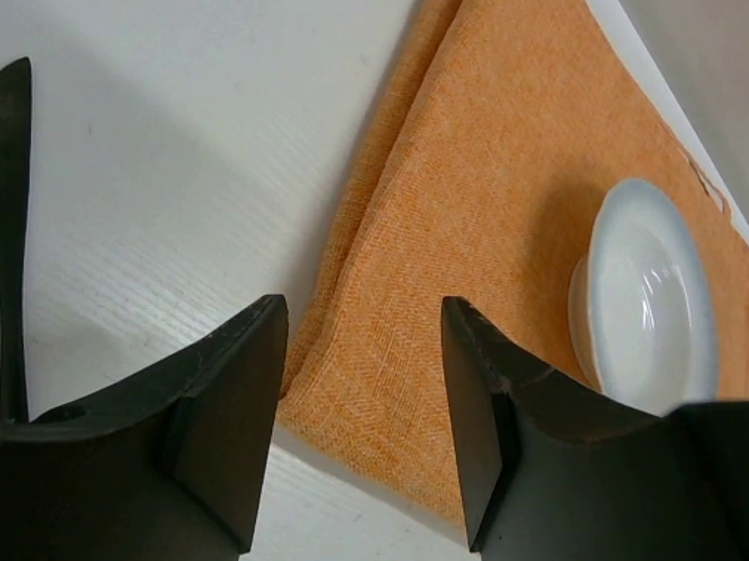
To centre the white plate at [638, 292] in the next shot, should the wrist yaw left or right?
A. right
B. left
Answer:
A
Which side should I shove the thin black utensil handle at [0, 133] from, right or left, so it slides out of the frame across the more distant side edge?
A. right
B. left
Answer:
B
